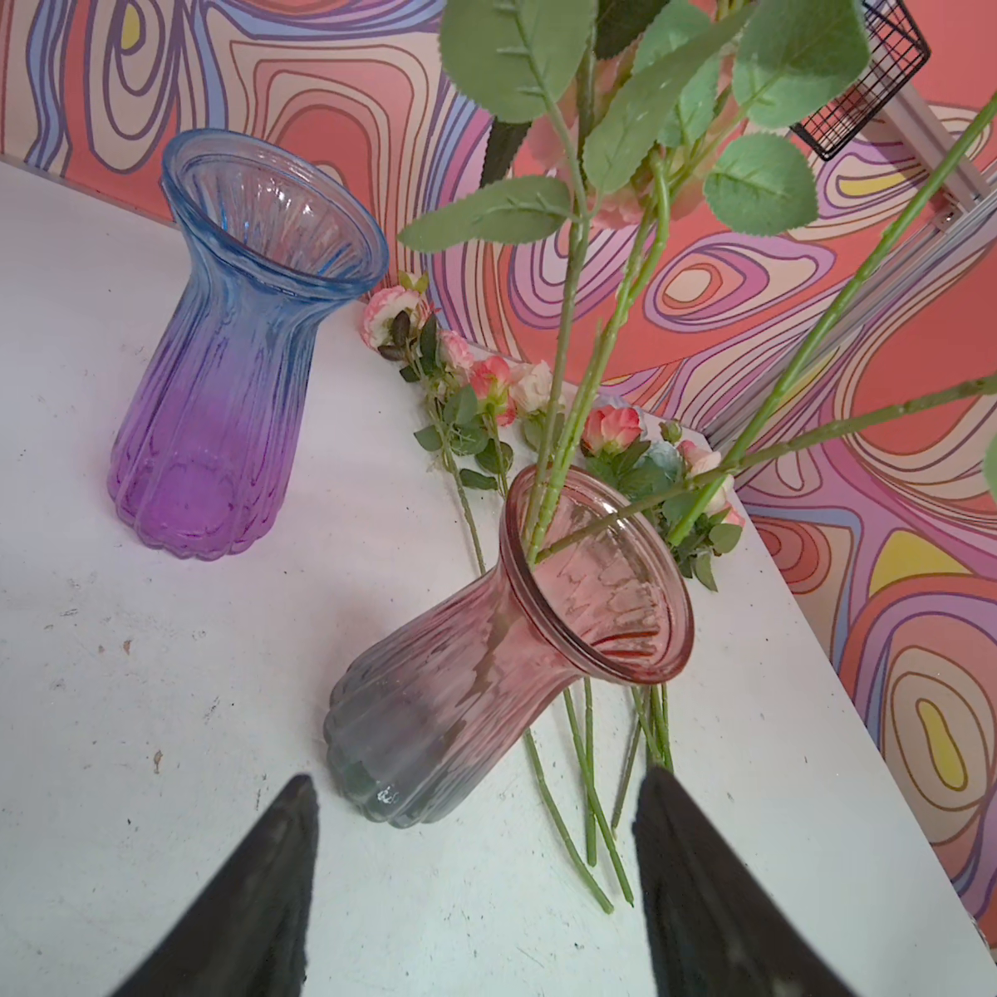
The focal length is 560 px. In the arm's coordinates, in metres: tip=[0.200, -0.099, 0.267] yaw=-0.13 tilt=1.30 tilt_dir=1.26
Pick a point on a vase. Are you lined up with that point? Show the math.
Vase: pixel (282, 237)
Spot straight below the gripper: (163, 987)
Gap right in the image ~ -0.072 m (as if seen from straight overhead; perspective puts the point's pixel right of the landing spot)
Gap up in the image ~ 0.264 m
Image right, in the arm's axes = (cos(yaw), sin(yaw)) = (cos(-0.13), sin(-0.13)) = (0.992, -0.130)
Image up, in the arm's axes = (-sin(yaw), cos(yaw)) = (0.130, 0.992)
Move = gap right * image right + gap up * image up = -0.072 * (0.992, -0.130) + 0.264 * (0.130, 0.992) = (-0.037, 0.271) m
New position = tip + move = (0.200, -0.099) + (-0.037, 0.271) = (0.163, 0.172) m
Distance to move = sqrt((-0.037)**2 + 0.271**2) = 0.274 m
Lined up (within 0.02 m)? 0.274 >= 0.02, so no
